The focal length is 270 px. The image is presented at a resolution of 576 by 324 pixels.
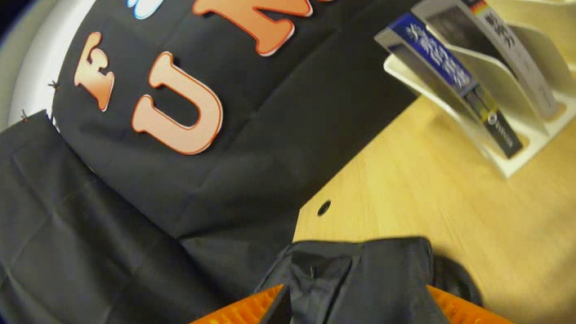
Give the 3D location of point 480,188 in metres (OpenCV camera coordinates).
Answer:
(0.270, 0.037, 0.295)

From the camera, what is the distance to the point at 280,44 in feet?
2.069

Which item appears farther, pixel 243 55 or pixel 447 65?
pixel 243 55

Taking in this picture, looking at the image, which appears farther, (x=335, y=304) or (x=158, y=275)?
(x=158, y=275)

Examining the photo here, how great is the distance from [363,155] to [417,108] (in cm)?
23.2

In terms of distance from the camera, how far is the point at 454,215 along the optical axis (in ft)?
1.002

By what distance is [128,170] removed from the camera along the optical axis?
90.0 centimetres

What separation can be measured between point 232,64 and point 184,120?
0.251 meters

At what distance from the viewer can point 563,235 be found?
0.139 metres

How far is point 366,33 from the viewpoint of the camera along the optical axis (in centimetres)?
60.3

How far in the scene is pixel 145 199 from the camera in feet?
3.074

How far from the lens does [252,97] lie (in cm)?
72.5

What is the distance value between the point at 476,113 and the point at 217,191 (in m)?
0.798

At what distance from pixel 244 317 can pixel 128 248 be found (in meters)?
0.977

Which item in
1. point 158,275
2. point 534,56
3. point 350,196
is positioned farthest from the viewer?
point 158,275

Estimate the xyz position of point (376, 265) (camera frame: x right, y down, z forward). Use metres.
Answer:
(0.115, 0.159, 0.312)

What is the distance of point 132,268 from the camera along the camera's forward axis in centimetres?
77.5

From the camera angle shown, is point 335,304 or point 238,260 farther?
point 238,260

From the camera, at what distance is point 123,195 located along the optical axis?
0.952 metres

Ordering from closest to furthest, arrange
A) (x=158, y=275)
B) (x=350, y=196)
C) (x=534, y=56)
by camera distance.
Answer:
(x=534, y=56), (x=350, y=196), (x=158, y=275)

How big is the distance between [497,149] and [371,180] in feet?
1.163

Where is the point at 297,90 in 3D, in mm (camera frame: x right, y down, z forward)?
(20, -226, 704)

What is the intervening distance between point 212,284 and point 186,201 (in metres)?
0.395
